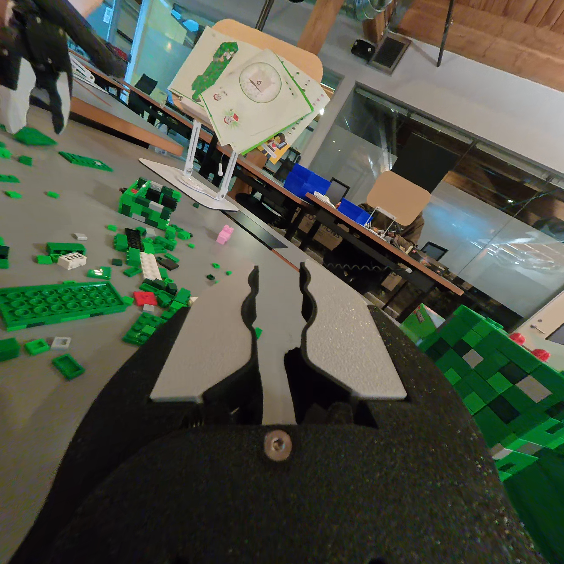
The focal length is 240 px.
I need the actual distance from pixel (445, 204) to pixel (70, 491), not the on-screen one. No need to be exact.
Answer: 4.1 m.
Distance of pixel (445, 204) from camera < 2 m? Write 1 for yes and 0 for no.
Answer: 0
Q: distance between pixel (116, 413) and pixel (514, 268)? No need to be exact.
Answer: 4.2 m.
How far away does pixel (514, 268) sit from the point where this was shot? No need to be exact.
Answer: 3.0 m.
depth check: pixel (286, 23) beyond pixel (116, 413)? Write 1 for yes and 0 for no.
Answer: 1
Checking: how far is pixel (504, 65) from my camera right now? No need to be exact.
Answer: 2.7 m.
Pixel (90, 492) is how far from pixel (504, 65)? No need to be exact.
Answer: 4.5 m.
